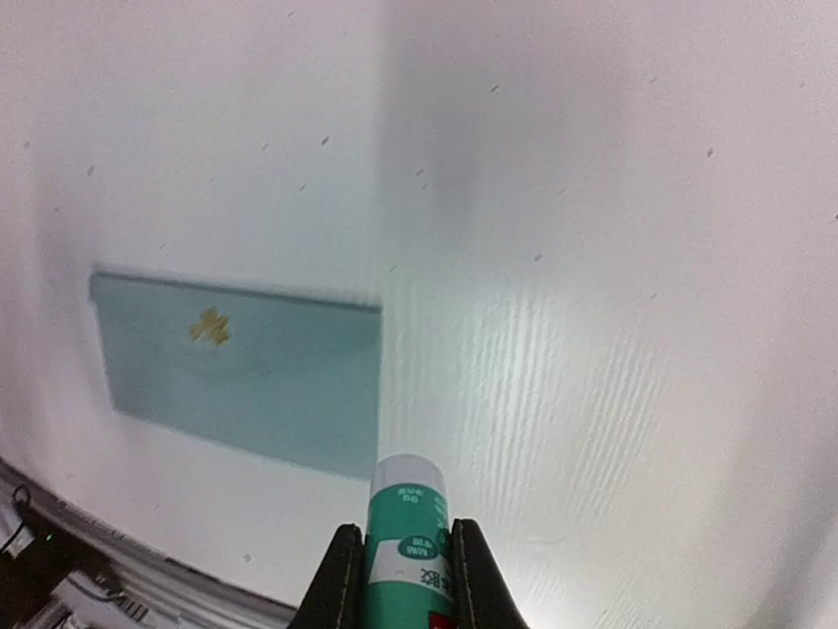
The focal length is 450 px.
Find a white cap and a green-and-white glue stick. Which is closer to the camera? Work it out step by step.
White cap: at (400, 468), depth: about 11.1 cm
Green-and-white glue stick: at (409, 590), depth: about 7.3 cm
Compare the depths: 7.3 < 11.1
Answer: green-and-white glue stick
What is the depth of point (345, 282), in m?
0.230
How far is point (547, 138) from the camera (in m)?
0.188
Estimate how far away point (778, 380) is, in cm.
19.2
